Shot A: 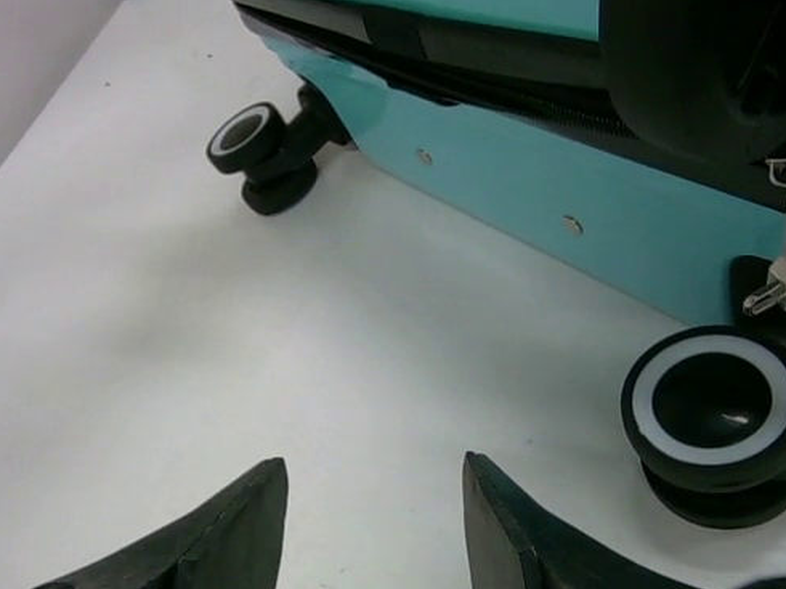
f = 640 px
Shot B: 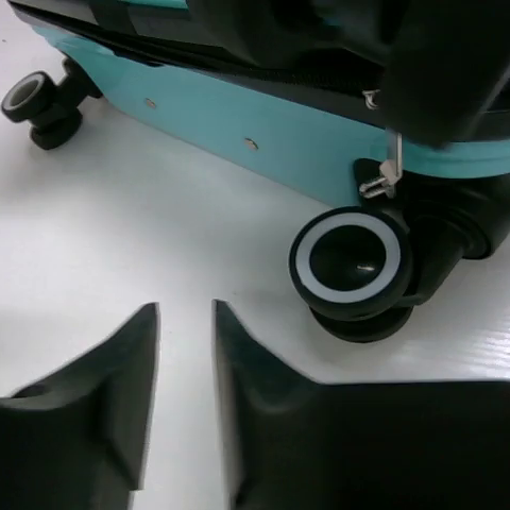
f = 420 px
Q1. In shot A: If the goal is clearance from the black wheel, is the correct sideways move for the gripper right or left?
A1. right

